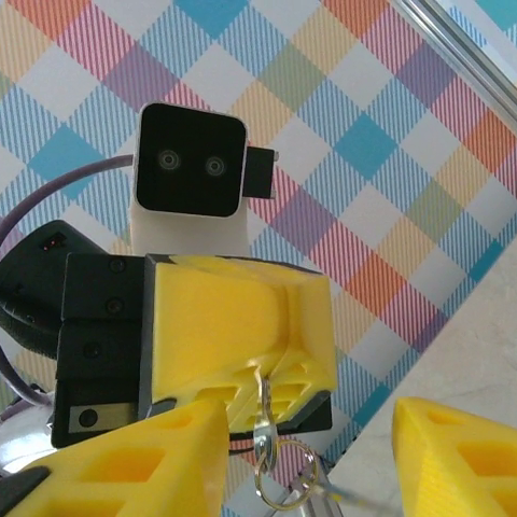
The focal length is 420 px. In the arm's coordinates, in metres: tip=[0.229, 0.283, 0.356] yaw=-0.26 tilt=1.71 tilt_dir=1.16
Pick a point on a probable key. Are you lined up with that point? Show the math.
Probable key: at (265, 425)
Going straight down, the gripper lands at: (308, 419)
Offset right in the picture ≈ -0.012 m
Offset up in the picture ≈ 0.005 m
Picture right, in the arm's axes = (cos(yaw), sin(yaw)) = (cos(-0.26), sin(-0.26)) = (0.966, -0.257)
Picture up, in the arm's axes = (-sin(yaw), cos(yaw)) = (0.257, 0.966)
Move = offset right × picture right + offset up × picture up = -0.012 × (0.966, -0.257) + 0.005 × (0.257, 0.966) = (-0.010, 0.008) m
Target = tip + move = (0.229, 0.283) + (-0.010, 0.008) = (0.219, 0.291) m
Distance to move = √((-0.010)² + 0.008²) = 0.013 m
Lined up (within 0.02 m)? 0.013 < 0.02, so yes
